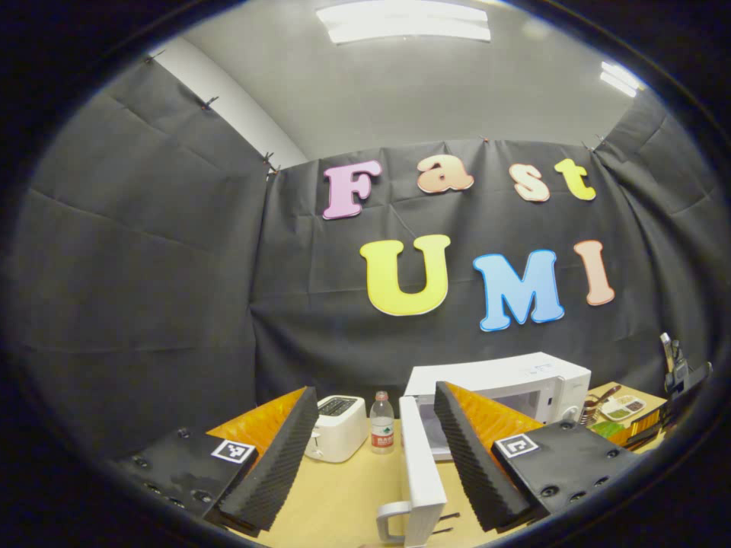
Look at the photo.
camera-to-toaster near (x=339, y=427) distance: 47.9 cm
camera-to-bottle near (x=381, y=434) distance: 52.1 cm
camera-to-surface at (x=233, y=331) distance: 82.6 cm
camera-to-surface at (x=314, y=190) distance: 114.8 cm
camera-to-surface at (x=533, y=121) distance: 151.8 cm
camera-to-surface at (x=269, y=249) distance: 104.8 cm
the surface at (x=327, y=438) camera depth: 46.0 cm
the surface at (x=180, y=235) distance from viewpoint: 67.0 cm
